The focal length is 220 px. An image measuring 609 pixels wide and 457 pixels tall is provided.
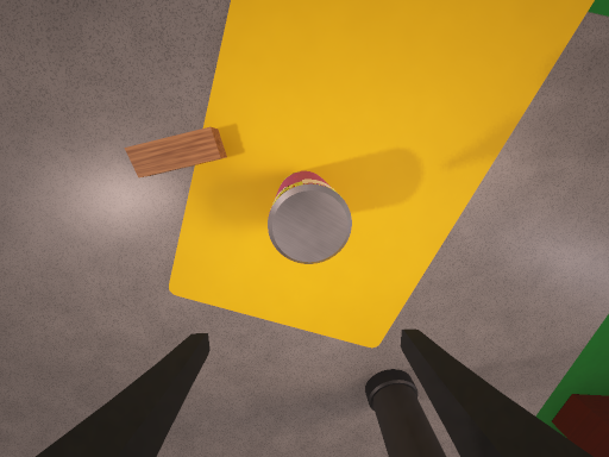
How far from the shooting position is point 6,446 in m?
0.419

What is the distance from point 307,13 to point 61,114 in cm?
28.7

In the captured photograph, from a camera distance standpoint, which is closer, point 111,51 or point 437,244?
point 111,51

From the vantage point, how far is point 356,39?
23.1cm

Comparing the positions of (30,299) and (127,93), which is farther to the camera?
(30,299)

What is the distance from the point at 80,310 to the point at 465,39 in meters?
0.606

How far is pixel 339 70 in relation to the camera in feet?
0.787

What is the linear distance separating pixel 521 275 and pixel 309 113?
400 mm

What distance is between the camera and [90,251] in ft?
0.978

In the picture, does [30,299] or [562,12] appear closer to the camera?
[562,12]

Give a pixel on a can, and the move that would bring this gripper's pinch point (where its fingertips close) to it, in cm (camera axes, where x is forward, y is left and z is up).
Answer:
(308, 219), offset (8.8, -0.3, 4.6)

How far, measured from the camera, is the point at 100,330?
1.118 ft

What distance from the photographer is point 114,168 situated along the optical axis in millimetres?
265

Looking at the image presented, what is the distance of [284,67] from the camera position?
0.776 feet

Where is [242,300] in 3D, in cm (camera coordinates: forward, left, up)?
(33.1, 9.4, -10.8)

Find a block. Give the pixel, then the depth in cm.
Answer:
[176,151], 23.6 cm

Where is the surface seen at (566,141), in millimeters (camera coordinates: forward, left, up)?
(278, -331, 110)

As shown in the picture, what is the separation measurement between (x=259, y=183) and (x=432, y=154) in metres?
0.217

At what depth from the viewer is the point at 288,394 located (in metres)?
0.407
